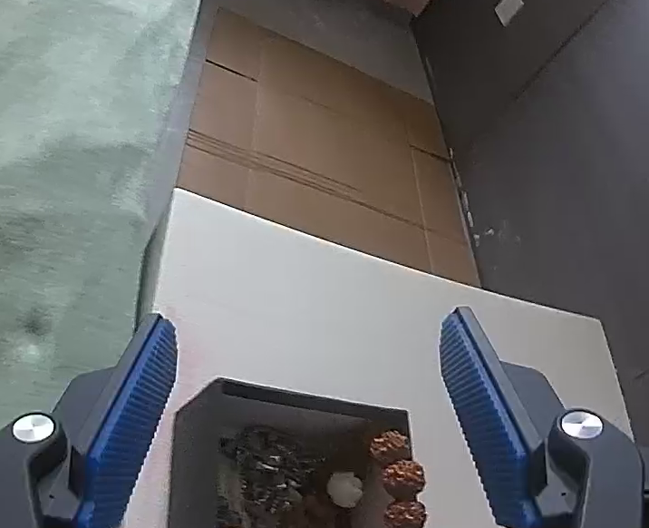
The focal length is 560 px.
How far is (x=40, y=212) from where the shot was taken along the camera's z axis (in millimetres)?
285

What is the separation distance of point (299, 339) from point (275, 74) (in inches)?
40.87

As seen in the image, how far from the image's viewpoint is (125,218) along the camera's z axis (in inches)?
12.80

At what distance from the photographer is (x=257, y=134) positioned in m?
1.11

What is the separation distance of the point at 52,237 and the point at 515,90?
4.036 feet

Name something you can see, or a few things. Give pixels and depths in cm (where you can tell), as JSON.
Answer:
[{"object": "dark chain necklace", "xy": [270, 465]}, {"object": "brown bead bracelet", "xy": [397, 515]}, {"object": "white table", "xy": [338, 298], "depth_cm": 38.0}, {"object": "small black box", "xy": [193, 515], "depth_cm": 21.4}]

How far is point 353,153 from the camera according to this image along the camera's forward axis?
1.25 metres

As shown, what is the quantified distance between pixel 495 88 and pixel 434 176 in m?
0.28

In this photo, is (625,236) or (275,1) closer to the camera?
(625,236)

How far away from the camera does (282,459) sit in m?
0.28

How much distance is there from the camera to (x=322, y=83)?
133.3 centimetres

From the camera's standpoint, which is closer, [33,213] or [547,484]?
[547,484]

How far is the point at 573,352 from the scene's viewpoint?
1.597 ft

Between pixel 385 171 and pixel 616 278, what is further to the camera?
pixel 385 171

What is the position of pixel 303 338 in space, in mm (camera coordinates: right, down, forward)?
(-13, 47, 347)

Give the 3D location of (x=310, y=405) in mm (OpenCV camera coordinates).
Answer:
(-6, 68, 261)

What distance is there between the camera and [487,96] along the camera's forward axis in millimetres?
1356

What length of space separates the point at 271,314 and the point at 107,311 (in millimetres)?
102
